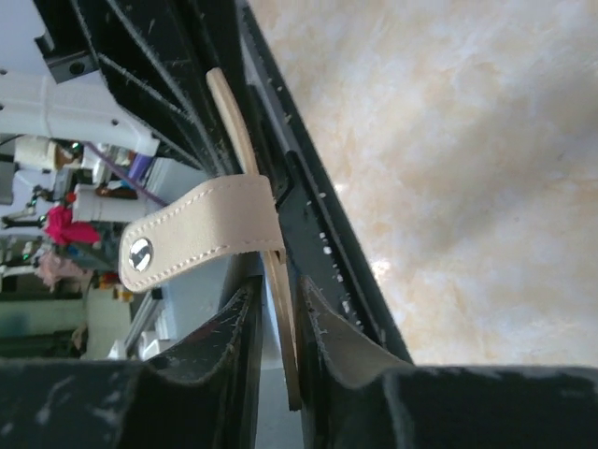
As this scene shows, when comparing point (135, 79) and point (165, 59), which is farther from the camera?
point (135, 79)

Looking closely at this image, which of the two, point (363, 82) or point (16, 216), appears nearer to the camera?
point (363, 82)

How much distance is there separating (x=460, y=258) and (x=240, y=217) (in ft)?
0.803

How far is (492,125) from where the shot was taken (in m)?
0.291

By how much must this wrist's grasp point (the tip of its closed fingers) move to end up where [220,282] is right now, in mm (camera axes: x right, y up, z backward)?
(-116, -68, -480)

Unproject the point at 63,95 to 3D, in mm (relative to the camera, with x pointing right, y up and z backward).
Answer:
(-238, 129, -399)

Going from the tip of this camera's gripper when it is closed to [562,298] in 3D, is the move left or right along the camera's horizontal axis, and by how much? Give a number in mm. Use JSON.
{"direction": "right", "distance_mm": 168}

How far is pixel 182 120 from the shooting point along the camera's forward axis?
6.02 inches

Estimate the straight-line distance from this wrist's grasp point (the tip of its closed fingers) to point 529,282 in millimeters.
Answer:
195

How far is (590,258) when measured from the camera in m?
0.237

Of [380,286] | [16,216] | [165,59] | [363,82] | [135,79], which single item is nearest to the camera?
[165,59]

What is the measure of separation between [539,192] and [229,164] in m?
0.219

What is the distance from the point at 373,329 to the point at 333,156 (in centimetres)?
18.4

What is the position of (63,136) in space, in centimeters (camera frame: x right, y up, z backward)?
(-24.7, 9.2, -41.4)

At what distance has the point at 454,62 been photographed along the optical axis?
31.9 centimetres

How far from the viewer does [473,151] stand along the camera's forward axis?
30.2 cm

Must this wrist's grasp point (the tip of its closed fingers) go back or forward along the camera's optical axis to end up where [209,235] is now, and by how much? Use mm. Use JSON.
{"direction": "back", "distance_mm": 48}

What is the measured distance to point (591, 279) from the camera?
0.236 meters

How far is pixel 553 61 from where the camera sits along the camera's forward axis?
0.851 feet

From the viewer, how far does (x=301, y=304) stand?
0.116 m

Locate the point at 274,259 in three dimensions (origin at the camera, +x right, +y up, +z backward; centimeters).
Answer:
(-0.7, -1.0, -11.8)

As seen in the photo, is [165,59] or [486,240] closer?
[165,59]

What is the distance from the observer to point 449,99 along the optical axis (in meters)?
0.320

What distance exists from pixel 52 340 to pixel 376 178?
4.698 m

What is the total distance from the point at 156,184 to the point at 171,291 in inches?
11.14

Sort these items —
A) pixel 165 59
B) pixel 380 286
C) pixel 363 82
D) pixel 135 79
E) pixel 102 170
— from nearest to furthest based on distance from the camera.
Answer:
1. pixel 165 59
2. pixel 135 79
3. pixel 380 286
4. pixel 363 82
5. pixel 102 170

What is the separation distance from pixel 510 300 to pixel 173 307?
669mm
